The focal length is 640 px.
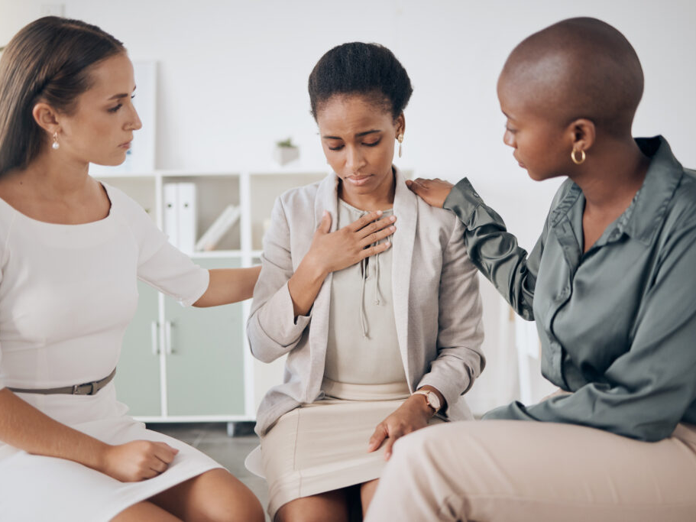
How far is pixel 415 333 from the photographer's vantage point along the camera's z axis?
1.37 meters

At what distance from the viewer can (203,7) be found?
3.56m

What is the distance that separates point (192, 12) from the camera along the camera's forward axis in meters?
3.56

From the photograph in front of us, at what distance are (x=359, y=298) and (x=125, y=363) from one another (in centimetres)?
223

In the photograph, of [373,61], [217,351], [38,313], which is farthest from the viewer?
[217,351]

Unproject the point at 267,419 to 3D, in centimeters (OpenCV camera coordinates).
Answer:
(-18, 35, 141)

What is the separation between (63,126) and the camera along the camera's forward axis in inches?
46.5

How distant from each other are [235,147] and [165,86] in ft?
1.72

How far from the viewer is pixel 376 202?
4.88 feet

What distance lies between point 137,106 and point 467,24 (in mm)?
1892

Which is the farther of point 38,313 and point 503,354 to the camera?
point 503,354

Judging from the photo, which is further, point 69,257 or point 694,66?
point 694,66

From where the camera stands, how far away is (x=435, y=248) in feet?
4.56

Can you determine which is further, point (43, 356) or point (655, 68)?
point (655, 68)

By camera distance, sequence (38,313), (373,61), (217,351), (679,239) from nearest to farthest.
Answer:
(679,239) < (38,313) < (373,61) < (217,351)

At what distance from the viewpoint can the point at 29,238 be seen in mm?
1144

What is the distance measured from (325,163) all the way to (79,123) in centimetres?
243

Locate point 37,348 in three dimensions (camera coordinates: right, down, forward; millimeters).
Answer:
(-571, 160, 1158)

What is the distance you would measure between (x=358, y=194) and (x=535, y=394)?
233 cm

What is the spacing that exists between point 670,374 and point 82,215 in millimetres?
1079

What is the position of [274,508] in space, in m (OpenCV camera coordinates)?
(-0.14, 0.47, 1.19)

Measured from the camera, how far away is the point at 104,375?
1.25 metres

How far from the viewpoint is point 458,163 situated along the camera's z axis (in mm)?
3572
